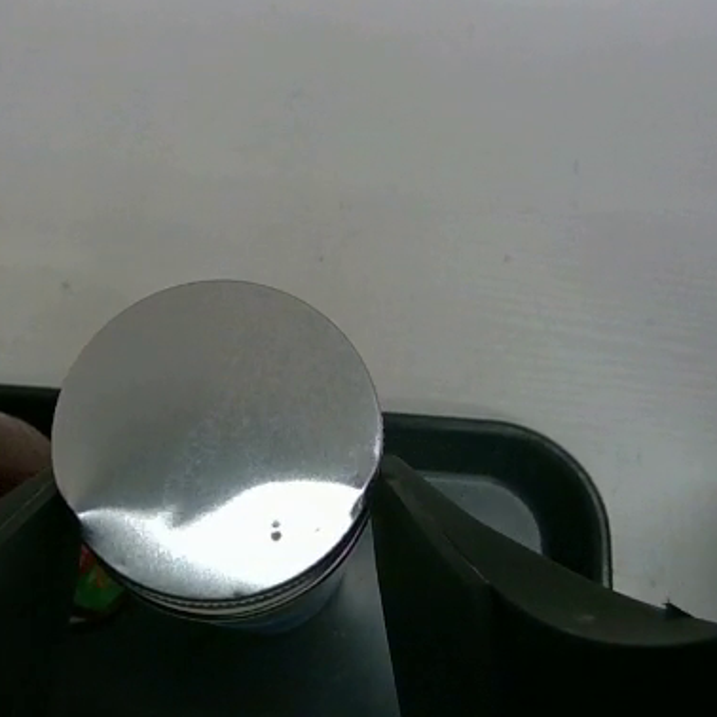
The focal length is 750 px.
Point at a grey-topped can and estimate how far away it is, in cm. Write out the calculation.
Location: (220, 422)
Endpoints: (58, 412), (368, 485)
Size in the image = sqrt((368 - 58)^2 + (485 - 412)^2) = 318 px
True size ≈ 5.5 cm
Distance from the camera = focal length * true size / size in the image = 750 * 5.5 / 318 = 13.0 cm
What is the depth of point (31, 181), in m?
0.364
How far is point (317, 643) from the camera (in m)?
0.267
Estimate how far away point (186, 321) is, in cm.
13.6
